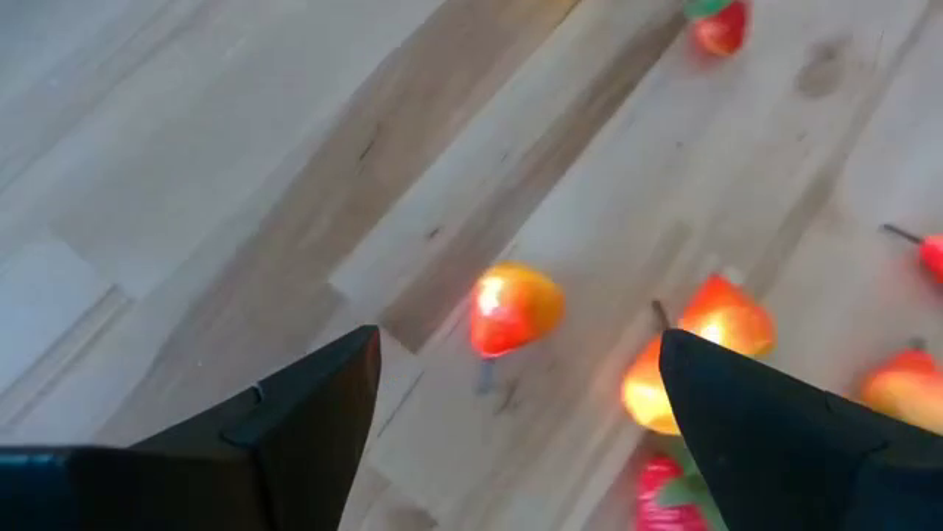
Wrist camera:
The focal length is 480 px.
How far does the hand have to reach forward to get level with the red-orange fruit at column 513, row 309 (inches)? Reply in plain English. Estimated 1.9 inches.
